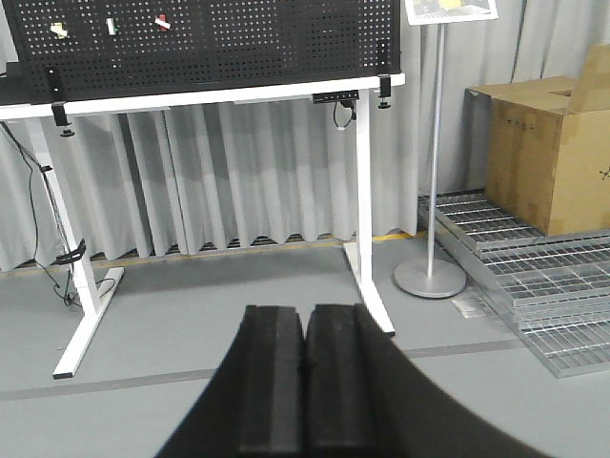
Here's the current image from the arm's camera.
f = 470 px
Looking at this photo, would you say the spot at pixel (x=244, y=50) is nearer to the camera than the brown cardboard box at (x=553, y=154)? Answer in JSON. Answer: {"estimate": true}
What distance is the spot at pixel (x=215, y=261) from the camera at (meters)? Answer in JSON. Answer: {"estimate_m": 2.147}
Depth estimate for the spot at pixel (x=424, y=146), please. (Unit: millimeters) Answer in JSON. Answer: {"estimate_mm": 2200}
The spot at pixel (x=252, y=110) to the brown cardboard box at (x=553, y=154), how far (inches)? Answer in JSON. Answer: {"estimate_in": 44.8}
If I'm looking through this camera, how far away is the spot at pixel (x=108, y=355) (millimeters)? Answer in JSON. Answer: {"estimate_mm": 1595}
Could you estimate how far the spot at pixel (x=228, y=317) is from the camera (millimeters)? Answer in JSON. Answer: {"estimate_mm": 1743}
